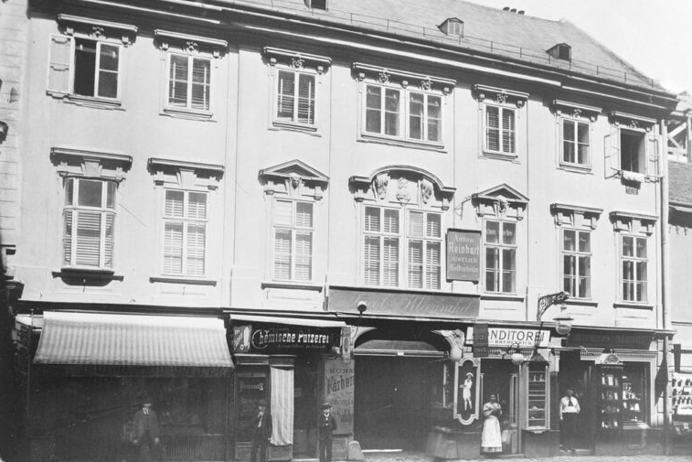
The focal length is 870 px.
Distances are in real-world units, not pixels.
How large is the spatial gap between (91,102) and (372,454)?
367 inches

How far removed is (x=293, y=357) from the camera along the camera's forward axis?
17.8 m

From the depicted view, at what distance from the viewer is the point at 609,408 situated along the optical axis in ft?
70.1

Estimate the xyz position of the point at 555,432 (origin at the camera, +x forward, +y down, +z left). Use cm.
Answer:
(2044, 471, -490)

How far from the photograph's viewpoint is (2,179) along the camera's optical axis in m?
15.9

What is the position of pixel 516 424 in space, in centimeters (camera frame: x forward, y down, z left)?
(2013, 445, -392)

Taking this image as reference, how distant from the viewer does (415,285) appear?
757 inches

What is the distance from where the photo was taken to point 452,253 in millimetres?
19513

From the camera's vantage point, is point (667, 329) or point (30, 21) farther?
point (667, 329)

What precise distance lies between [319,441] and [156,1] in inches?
360

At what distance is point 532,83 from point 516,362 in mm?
6618

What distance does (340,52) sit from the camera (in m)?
18.9

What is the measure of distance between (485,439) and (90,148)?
410 inches

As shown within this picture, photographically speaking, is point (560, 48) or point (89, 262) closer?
point (89, 262)

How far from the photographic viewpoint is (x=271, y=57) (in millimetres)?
18216

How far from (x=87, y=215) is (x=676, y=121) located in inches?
626

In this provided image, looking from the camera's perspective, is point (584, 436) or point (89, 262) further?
point (584, 436)

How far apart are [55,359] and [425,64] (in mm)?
10127

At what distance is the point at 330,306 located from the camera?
59.9ft

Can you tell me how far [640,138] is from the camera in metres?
22.7

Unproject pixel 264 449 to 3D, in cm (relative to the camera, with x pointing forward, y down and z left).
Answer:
(1654, 414, 154)
